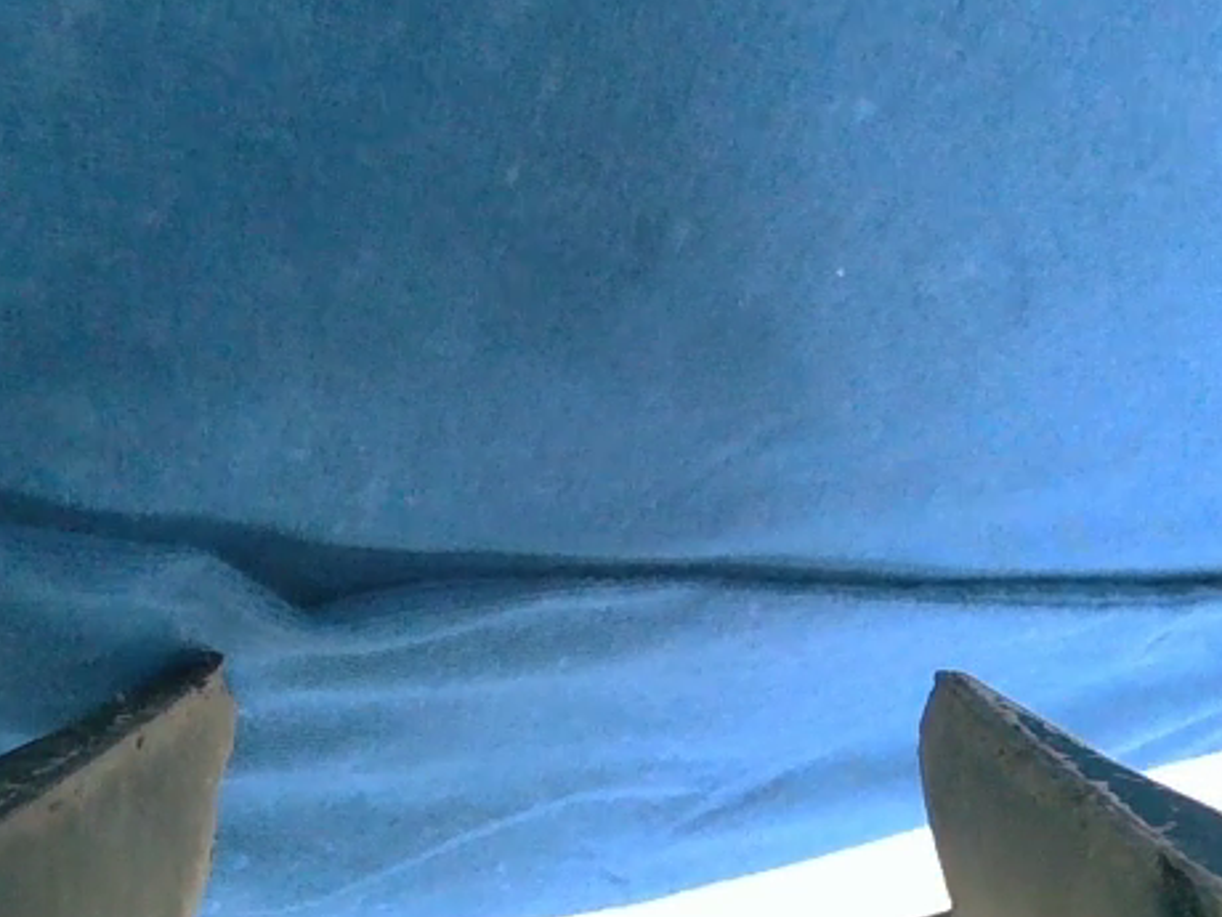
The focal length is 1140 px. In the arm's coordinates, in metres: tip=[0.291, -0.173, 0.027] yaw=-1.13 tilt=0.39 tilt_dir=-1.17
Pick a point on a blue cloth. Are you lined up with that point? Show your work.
Blue cloth: at (612, 301)
Going straight down, the gripper lands at: (540, 613)
Offset right in the image ≈ 0.011 m
Offset up in the image ≈ 0.049 m
Image right, in the arm's axes = (cos(yaw), sin(yaw)) = (cos(-1.13), sin(-1.13)) = (0.427, -0.904)
Image up, in the arm's axes = (-sin(yaw), cos(yaw)) = (0.904, 0.427)
Move = offset right · image right + offset up · image up = 0.011 · (0.427, -0.904) + 0.049 · (0.904, 0.427) = (0.049, 0.011) m
Goal = tip + move = (0.291, -0.173) + (0.049, 0.011) = (0.340, -0.162) m
Distance to move = √(0.049² + 0.011²) = 0.050 m
Lined up (within 0.02 m)? 0.050 ≥ 0.02, so no
